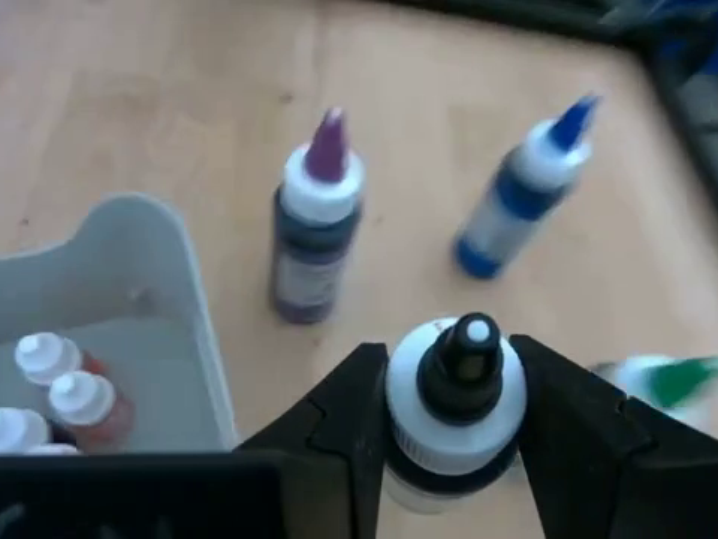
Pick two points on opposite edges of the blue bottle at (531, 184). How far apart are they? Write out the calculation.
Physical span ≈ 3.3 cm
Opposite edges: (503, 160), (556, 206)
Apparent span = √((556 − 503)² + (206 − 160)²) = 70 px
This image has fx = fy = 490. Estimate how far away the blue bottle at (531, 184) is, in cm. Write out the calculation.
Depth = focal length × physical span ÷ apparent span = 490 × 3.3 ÷ 70 = 23.1 cm
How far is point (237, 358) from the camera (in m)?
0.222
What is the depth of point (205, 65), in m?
0.310
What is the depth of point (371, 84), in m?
0.338
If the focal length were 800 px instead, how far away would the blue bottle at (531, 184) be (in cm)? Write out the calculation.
Depth = focal length × physical span ÷ apparent span = 800 × 3.3 ÷ 70 = 37.7 cm
